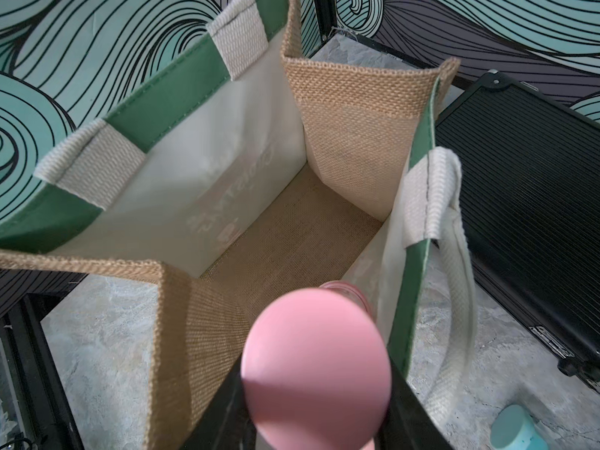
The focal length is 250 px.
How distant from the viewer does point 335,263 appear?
318mm

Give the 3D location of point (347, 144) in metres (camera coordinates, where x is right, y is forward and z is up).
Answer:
(0.043, 0.224, 0.067)

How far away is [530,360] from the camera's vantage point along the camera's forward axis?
0.255m

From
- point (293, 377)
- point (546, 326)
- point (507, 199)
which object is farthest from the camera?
point (507, 199)

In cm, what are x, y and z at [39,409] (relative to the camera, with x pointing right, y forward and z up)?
(-35.5, 36.8, -23.5)

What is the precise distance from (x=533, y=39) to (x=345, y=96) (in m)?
0.332

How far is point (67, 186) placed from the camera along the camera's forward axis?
140 mm

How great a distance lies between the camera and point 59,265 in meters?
0.126

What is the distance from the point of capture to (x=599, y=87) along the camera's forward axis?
0.952 feet

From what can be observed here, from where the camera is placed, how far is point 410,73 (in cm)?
13.4

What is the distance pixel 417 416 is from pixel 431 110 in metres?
0.127

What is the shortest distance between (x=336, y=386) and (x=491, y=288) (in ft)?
0.880

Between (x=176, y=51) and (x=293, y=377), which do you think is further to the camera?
(x=176, y=51)

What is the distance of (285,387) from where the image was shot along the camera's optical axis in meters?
0.073

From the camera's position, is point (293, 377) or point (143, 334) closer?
point (293, 377)

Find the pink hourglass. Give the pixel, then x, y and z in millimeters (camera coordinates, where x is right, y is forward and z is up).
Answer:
[317, 362], at (5, 74, -37)

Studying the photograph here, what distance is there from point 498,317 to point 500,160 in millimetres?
166

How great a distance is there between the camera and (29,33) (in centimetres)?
29.7
